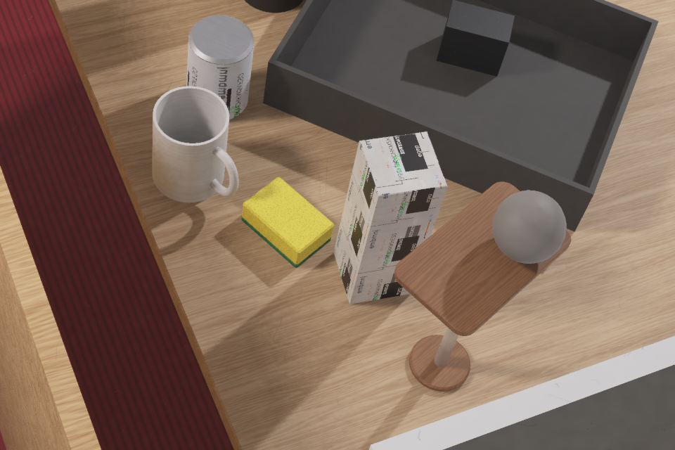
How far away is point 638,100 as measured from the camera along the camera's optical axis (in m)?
1.601

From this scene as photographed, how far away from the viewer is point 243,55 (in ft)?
4.645

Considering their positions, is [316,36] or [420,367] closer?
[420,367]

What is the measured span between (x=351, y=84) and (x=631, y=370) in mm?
741

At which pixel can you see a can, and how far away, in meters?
[221,60], 1.407 meters

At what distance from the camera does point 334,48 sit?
1.580m

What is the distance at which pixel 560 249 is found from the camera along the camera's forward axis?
1.183m

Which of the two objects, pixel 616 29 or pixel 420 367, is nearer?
pixel 420 367

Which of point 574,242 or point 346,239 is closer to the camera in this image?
point 346,239

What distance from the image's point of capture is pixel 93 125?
2.485m

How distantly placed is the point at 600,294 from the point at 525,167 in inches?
6.58

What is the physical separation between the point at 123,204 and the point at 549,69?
3.427 feet

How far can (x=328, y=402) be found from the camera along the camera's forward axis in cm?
130.9

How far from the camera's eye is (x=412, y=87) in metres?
1.561

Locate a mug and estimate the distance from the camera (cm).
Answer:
(191,162), 136.3 cm

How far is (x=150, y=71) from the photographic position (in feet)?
5.007

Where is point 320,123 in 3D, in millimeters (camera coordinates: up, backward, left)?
(121, -1506, 20)

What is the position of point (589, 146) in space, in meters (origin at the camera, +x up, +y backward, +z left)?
(0.096, -1.544, -0.308)

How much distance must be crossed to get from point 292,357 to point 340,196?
219 millimetres
